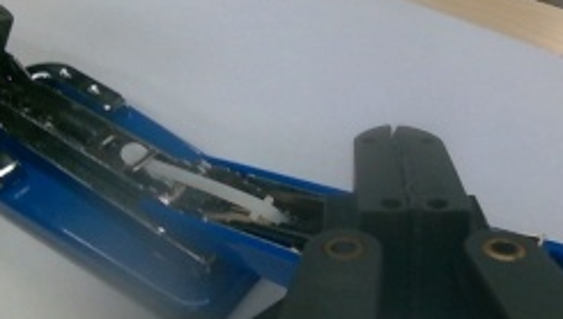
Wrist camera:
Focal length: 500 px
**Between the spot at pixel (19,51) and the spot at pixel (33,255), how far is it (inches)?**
4.8

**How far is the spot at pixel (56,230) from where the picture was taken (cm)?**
16.9

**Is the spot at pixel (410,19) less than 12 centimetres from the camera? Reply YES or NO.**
NO

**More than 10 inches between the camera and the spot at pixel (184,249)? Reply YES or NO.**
NO

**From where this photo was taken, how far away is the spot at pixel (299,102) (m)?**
0.225

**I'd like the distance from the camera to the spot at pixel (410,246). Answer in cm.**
7.9

